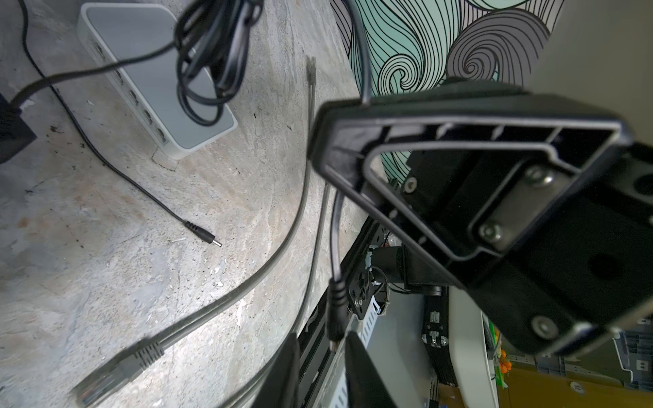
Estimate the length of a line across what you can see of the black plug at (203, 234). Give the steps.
Physical span: about 3.7 cm
Opposite edges: (185, 222), (221, 246)
Span in pixels = sqrt((221 - 185)^2 + (246 - 222)^2) = 43 px
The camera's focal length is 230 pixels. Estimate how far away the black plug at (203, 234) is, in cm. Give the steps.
Depth = focal length * physical span / span in pixels = 230 * 3.7 / 43 = 19.8 cm
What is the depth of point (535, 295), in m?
0.073
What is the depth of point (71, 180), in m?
0.149
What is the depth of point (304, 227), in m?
0.324
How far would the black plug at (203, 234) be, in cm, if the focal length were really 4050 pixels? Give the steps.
Depth = focal length * physical span / span in pixels = 4050 * 3.7 / 43 = 348.5 cm
